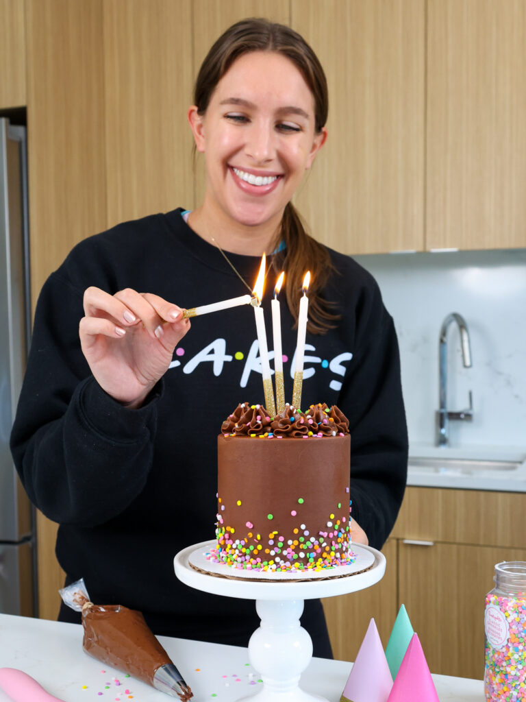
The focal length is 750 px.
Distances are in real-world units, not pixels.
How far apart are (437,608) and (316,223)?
1268mm

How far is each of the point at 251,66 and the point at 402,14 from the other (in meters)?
1.50

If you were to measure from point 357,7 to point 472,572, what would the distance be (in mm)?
1798

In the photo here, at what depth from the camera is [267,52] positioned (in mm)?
1131

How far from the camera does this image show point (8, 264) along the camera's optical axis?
7.80 feet

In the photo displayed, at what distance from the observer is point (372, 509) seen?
1058 millimetres

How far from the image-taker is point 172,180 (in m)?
2.68

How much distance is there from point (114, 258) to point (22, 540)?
1.54 metres

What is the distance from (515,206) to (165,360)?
1.78 meters

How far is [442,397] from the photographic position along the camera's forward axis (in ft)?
8.71

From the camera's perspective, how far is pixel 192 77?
8.64 ft

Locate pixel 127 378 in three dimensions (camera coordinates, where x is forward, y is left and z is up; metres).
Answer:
(0.83, 0.15, -0.03)

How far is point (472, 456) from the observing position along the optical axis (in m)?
2.55

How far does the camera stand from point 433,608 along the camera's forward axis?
7.14 ft

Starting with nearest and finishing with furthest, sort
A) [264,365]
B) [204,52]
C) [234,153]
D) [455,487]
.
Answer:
1. [264,365]
2. [234,153]
3. [455,487]
4. [204,52]

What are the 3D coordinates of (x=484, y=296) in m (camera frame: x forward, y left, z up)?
(2.65, -0.78, 0.19)

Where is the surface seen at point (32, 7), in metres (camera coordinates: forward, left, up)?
(2.38, 0.73, 1.09)

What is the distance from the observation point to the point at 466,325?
265 centimetres

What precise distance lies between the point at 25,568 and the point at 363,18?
2.09 m

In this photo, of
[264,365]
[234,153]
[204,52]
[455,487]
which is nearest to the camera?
[264,365]

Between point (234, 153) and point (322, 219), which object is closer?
point (234, 153)

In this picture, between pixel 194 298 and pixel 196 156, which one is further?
pixel 196 156

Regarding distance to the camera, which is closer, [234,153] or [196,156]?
[234,153]
